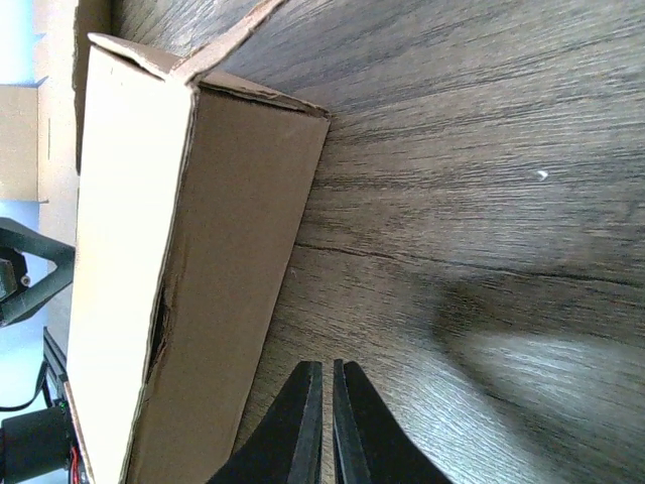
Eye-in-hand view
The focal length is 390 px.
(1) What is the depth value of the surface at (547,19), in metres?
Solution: 0.084 metres
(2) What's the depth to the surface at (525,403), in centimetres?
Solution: 8.8 centimetres
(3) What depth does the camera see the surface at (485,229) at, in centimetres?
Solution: 9.5 centimetres
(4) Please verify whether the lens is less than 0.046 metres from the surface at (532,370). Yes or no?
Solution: no
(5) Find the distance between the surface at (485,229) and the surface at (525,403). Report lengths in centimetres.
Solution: 4.1 centimetres
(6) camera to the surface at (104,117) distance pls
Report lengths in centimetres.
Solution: 14.4 centimetres
